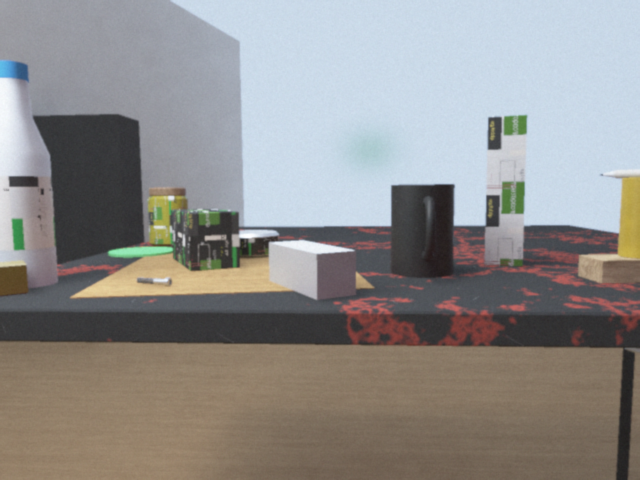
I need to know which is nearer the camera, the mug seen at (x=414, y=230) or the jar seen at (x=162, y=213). mug
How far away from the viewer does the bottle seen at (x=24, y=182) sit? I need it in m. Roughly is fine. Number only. 0.50
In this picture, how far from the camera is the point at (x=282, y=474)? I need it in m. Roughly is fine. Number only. 1.49
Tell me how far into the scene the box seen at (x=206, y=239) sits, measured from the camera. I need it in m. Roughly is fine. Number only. 0.60
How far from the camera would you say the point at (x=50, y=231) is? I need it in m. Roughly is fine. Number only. 0.53
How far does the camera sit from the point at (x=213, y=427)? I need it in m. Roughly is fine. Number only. 1.79
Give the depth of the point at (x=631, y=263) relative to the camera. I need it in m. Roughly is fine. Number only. 0.50
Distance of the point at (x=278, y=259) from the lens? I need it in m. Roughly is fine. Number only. 0.51
